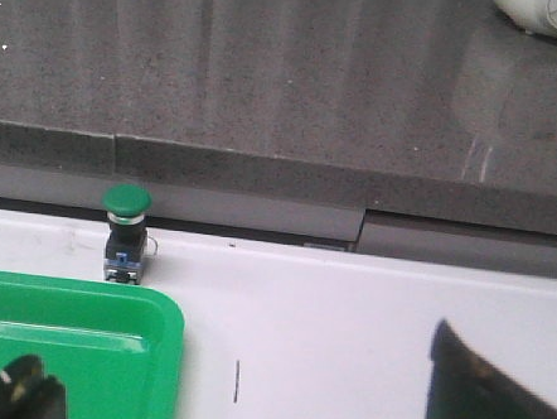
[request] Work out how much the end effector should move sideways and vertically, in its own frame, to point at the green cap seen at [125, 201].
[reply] Left: 8.6 cm; down: 8.0 cm.
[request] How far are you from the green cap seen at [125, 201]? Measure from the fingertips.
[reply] 37.7 cm.
